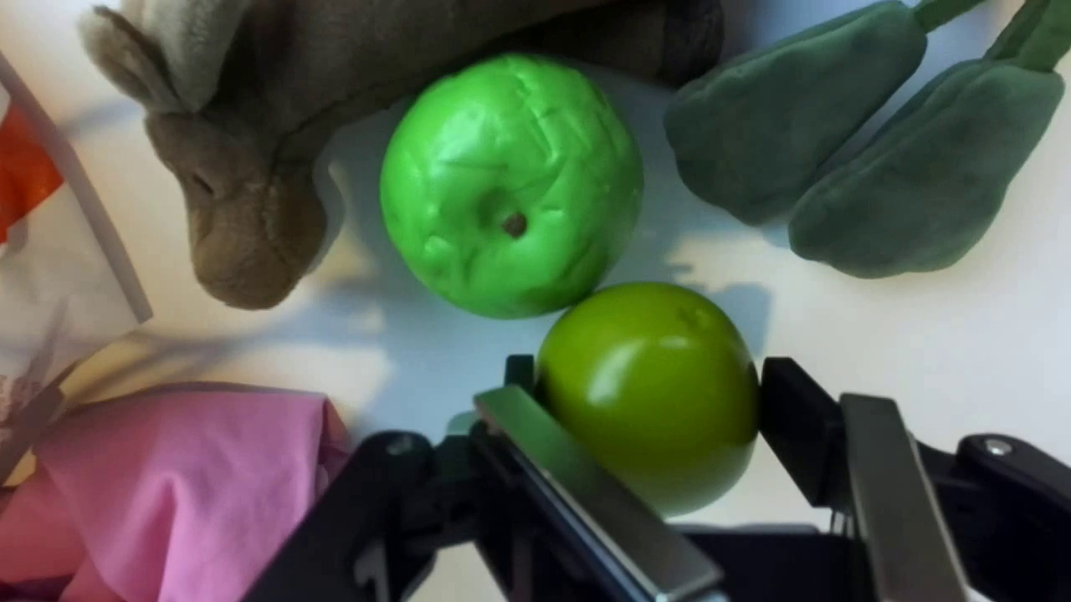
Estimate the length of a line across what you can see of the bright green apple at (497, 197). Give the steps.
Actual size ≈ 7.5 cm
Opposite edges: (403, 260), (619, 118)
Apparent size = √((619 - 403)² + (260 - 118)²) = 258 px
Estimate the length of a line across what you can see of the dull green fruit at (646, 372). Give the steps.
Actual size ≈ 6.0 cm
Opposite edges: (578, 304), (744, 470)
Apparent size = √((744 - 578)² + (470 - 304)²) = 235 px
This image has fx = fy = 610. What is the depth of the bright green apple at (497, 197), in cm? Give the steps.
Depth = focal length · actual size / apparent size = 610 · 7.5 / 258 = 17.7 cm
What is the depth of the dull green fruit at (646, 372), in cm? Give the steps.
Depth = focal length · actual size / apparent size = 610 · 6.0 / 235 = 15.6 cm
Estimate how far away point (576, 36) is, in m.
0.193
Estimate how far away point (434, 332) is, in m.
0.242
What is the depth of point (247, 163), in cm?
17.5
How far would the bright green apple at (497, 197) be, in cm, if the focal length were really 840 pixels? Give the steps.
Depth = focal length · actual size / apparent size = 840 · 7.5 / 258 = 24.4 cm
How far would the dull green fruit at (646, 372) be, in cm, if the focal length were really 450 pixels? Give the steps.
Depth = focal length · actual size / apparent size = 450 · 6.0 / 235 = 11.5 cm
